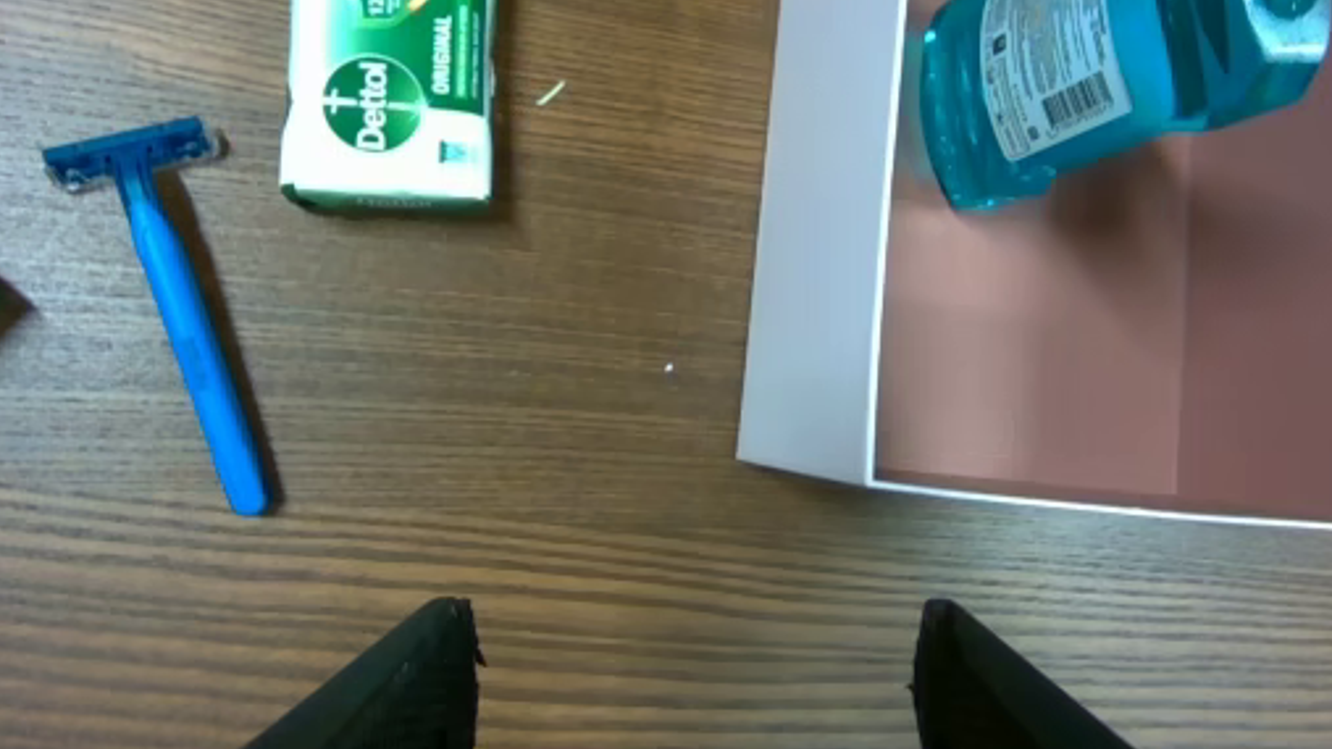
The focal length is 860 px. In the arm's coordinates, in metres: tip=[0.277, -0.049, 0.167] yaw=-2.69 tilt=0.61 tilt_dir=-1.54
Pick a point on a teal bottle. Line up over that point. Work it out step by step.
Teal bottle: at (1146, 35)
Spot straight below the gripper: (536, 496)
Error right in the picture ≈ 0.143 m
Error up in the picture ≈ 0.126 m
Picture right, in the arm's axes = (cos(yaw), sin(yaw)) = (cos(-2.69), sin(-2.69)) = (-0.900, -0.436)
Picture up, in the arm's axes = (-sin(yaw), cos(yaw)) = (0.436, -0.900)
Move = error right · picture right + error up · picture up = 0.143 · (-0.900, -0.436) + 0.126 · (0.436, -0.900) = (-0.074, -0.176) m
New position = tip + move = (0.277, -0.049) + (-0.074, -0.176) = (0.203, -0.225) m
Distance to move = √((-0.074)² + (-0.176)²) = 0.191 m
Lined up to begin with (within 0.02 m)? 0.191 ≥ 0.02, so no
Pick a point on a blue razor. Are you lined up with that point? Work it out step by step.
Blue razor: at (124, 156)
Spot straight below the gripper: (536, 496)
Error right in the picture ≈ -0.117 m
Error up in the picture ≈ 0.096 m
Picture right, in the arm's axes = (cos(yaw), sin(yaw)) = (cos(-2.69), sin(-2.69)) = (-0.900, -0.436)
Picture up, in the arm's axes = (-sin(yaw), cos(yaw)) = (0.436, -0.900)
Move = error right · picture right + error up · picture up = -0.117 · (-0.900, -0.436) + 0.096 · (0.436, -0.900) = (0.147, -0.035) m
New position = tip + move = (0.277, -0.049) + (0.147, -0.035) = (0.424, -0.084) m
Distance to move = √(0.147² + (-0.035)²) = 0.151 m
Lined up (within 0.02 m)? 0.151 ≥ 0.02, so no
